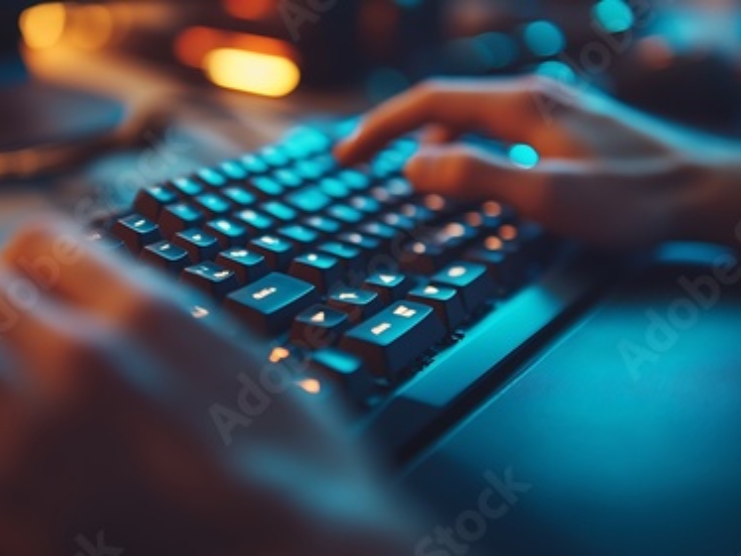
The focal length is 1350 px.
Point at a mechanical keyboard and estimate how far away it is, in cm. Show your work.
Pixel: (356, 275)
Edge pixels: (102, 219), (543, 330)
Size in pixels = √((543 - 102)² + (330 - 219)²) = 455 px
True size ≈ 13.9 cm
Distance = focal length · true size / size in pixels = 1350 · 13.9 / 455 = 41.2 cm
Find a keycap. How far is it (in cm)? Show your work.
Pixel: (394, 338)
Edge pixels: (354, 354), (440, 320)
Size in pixels = √((440 - 354)² + (354 - 320)²) = 92 px
True size ≈ 2.6 cm
Distance = focal length · true size / size in pixels = 1350 · 2.6 / 92 = 38.2 cm
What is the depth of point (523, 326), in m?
0.411
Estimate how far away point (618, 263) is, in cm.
46.0
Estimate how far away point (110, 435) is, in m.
0.329
